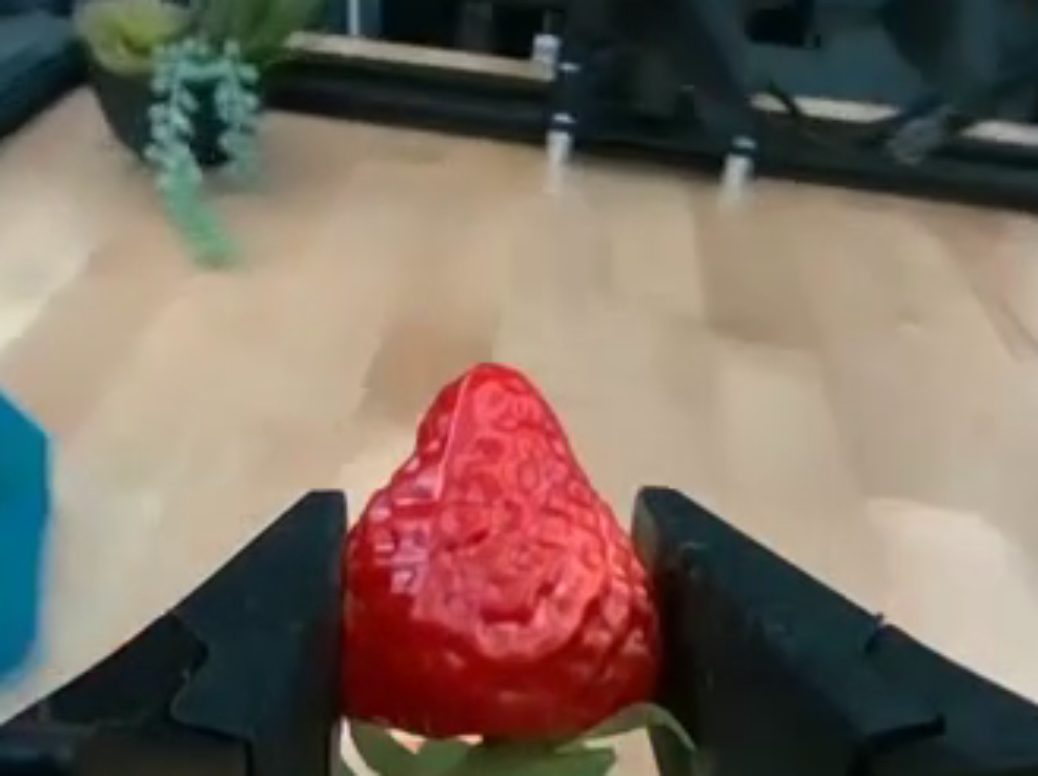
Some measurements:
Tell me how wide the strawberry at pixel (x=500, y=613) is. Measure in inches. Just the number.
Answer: 1.0
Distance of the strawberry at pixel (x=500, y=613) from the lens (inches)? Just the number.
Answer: 3.3
